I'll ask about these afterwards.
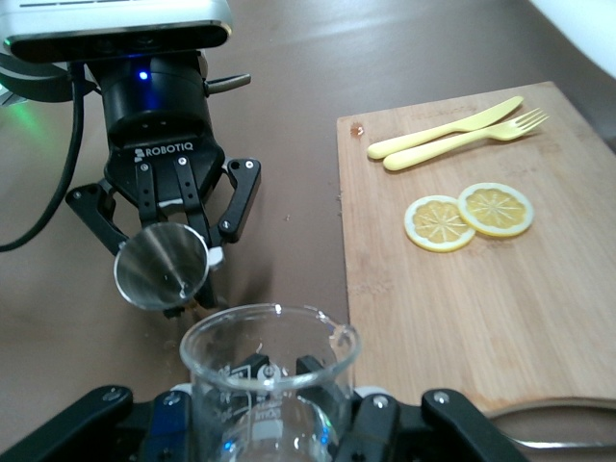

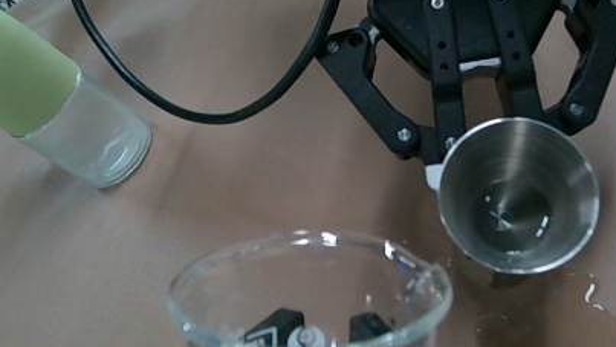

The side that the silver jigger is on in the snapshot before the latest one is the left.
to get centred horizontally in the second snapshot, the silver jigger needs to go left.
